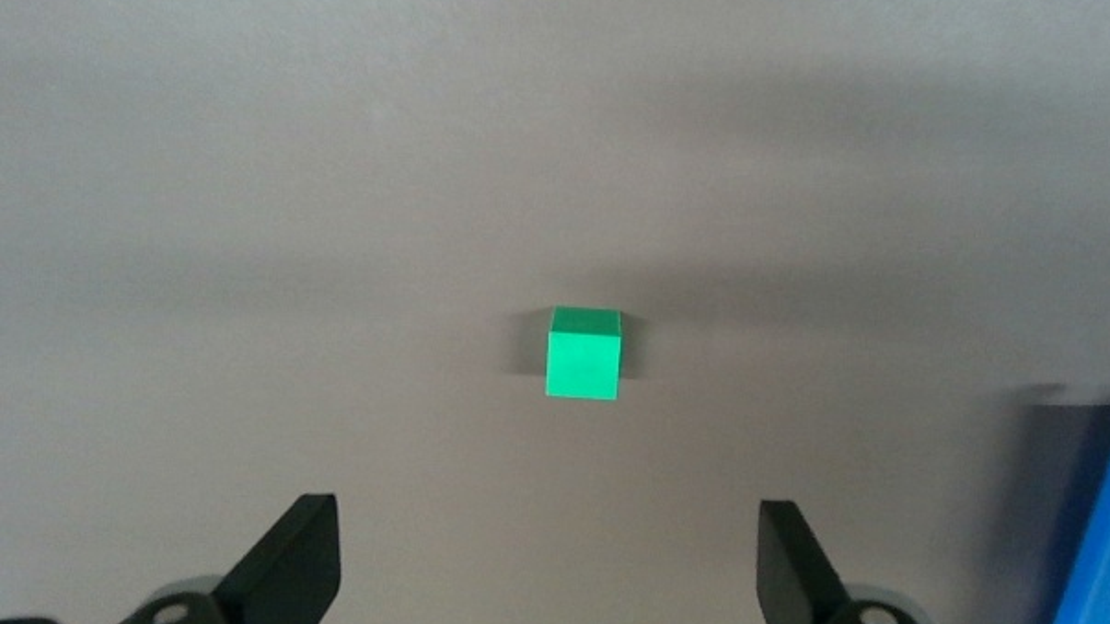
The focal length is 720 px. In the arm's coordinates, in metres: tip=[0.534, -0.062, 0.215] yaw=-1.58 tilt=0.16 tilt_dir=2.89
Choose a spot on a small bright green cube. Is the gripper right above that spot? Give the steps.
Small bright green cube: pixel (582, 335)
Spot straight below the gripper: (587, 313)
Error right in the image ≈ -0.002 m
Error up in the image ≈ -0.006 m
Image right, in the arm's axes = (cos(yaw), sin(yaw)) = (cos(-1.58), sin(-1.58)) = (-0.009, -1.000)
Image up, in the arm's axes = (-sin(yaw), cos(yaw)) = (1.000, -0.009)
Move = error right · image right + error up · image up = -0.002 · (-0.009, -1.000) + (-0.006) · (1.000, -0.009) = (-0.006, 0.002) m
New position = tip + move = (0.534, -0.062) + (-0.006, 0.002) = (0.528, -0.060) m
Length of the move = √((-0.006)² + 0.002²) = 0.006 m
Lined up (within 0.02 m)? 0.006 < 0.02, so yes
